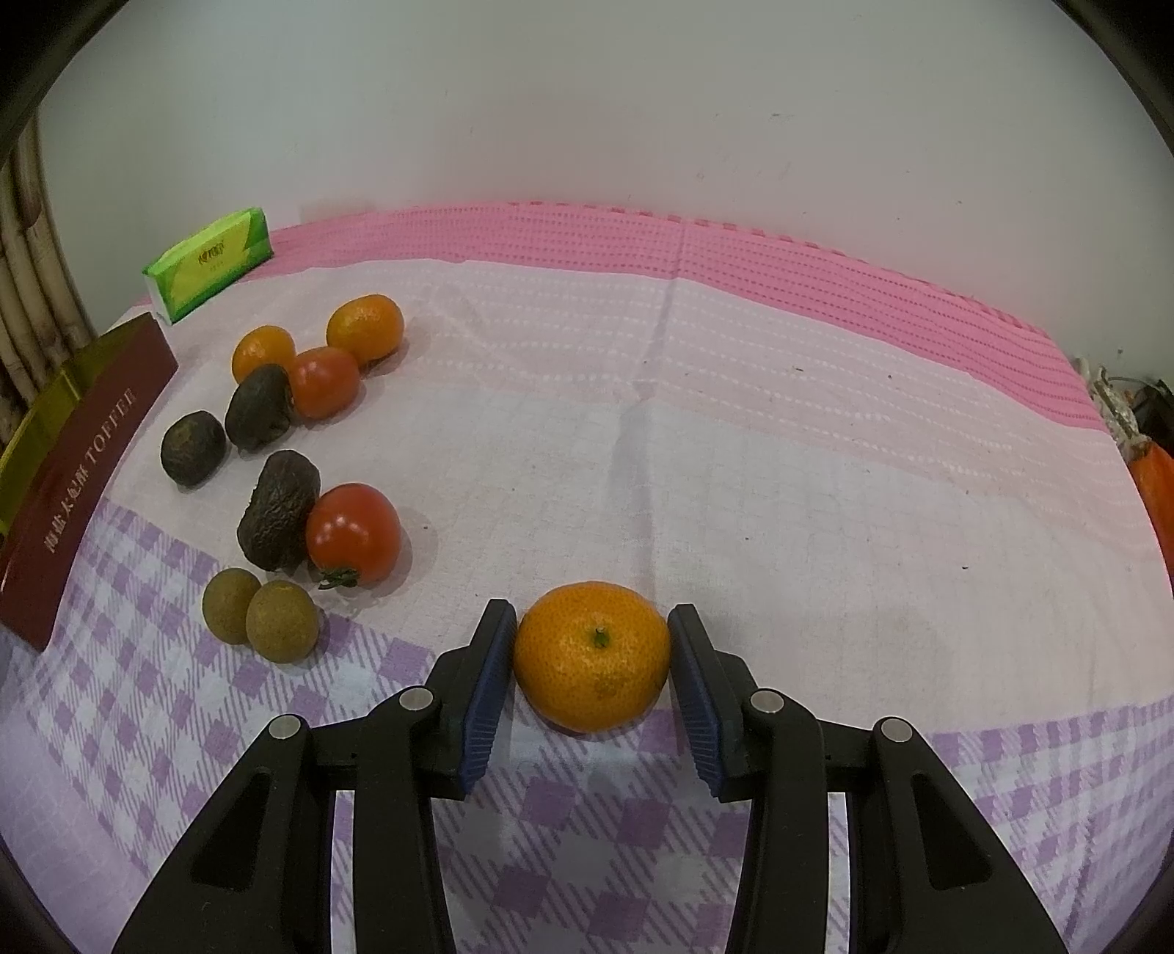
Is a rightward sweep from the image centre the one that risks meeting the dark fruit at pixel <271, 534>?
no
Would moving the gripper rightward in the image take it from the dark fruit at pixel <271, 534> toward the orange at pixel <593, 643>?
yes
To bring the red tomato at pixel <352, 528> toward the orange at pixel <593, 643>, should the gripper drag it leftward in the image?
no
